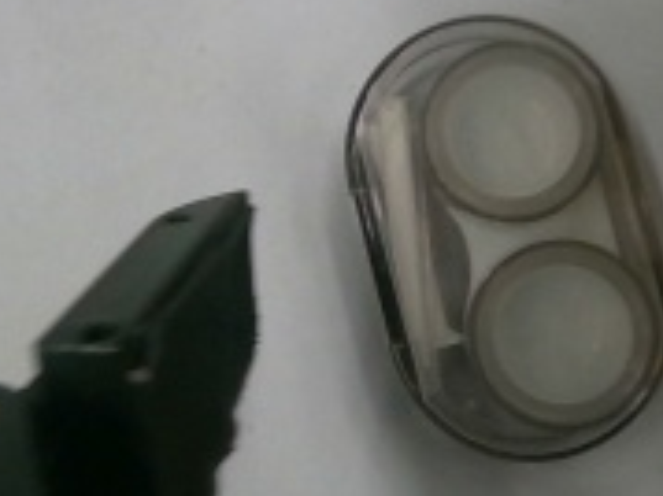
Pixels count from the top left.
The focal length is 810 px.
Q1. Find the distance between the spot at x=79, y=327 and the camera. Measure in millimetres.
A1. 71 mm

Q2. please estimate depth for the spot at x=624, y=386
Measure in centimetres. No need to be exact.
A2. 11 cm

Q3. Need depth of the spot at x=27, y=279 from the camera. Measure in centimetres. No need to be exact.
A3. 14 cm

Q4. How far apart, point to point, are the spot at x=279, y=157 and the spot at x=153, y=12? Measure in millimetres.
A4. 33 mm

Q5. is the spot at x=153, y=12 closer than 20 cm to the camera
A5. yes

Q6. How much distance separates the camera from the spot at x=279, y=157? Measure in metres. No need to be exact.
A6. 0.14 m

